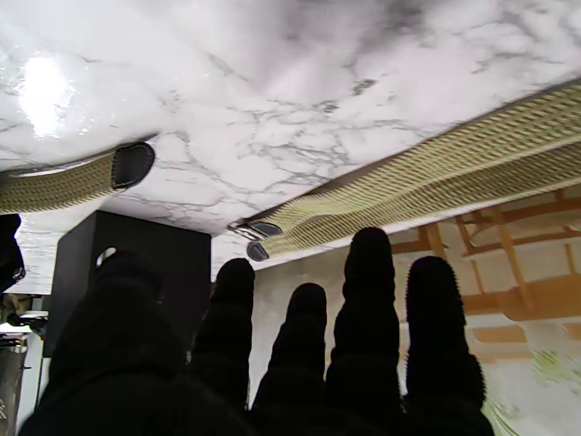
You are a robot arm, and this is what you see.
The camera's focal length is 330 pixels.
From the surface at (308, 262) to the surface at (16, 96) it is 23.7 inches.
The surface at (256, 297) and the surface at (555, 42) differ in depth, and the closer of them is the surface at (555, 42).
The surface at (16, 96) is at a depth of 7.1 inches.
